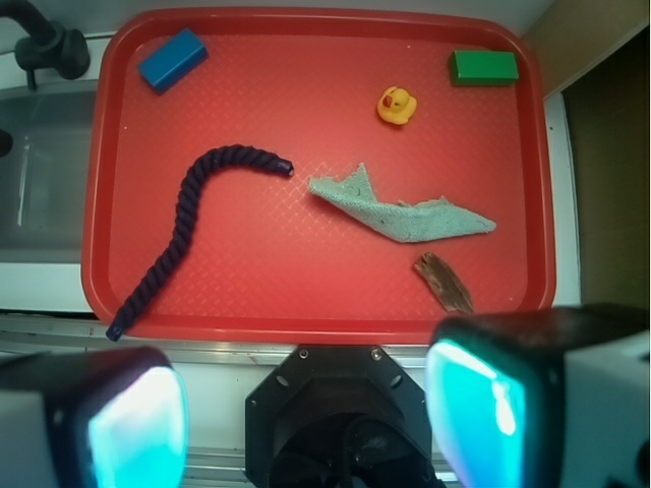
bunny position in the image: no bunny visible
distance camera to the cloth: 28.1 cm
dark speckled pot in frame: no
